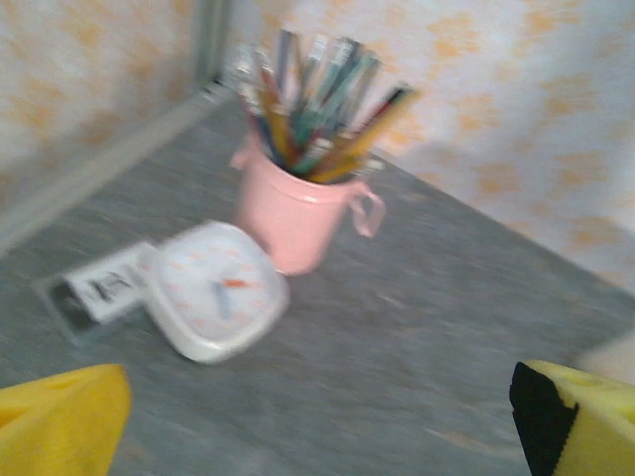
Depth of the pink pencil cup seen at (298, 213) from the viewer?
About 30.8 cm.
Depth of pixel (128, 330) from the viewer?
About 28.6 cm.
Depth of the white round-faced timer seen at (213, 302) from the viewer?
About 28.3 cm.
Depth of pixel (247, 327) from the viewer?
About 27.9 cm.
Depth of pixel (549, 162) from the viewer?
About 47.7 cm.
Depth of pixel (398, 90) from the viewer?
About 29.8 cm.
